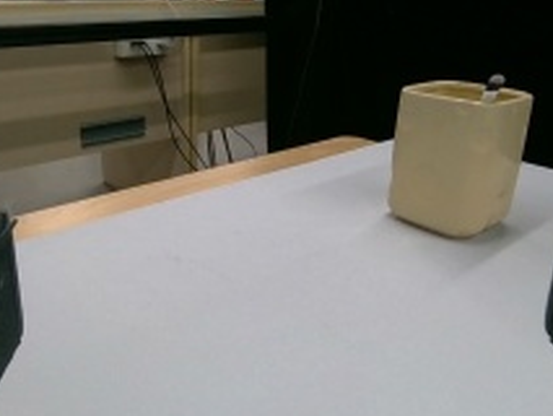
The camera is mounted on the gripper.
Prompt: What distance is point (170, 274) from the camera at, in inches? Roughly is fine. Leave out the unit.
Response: 15

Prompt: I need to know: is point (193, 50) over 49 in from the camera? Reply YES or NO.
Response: YES

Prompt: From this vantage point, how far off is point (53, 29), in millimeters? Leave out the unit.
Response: 1062

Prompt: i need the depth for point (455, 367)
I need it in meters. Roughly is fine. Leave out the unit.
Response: 0.31

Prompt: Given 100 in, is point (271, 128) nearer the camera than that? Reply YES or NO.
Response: YES

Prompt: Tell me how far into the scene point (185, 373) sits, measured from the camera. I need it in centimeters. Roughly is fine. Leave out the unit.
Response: 29

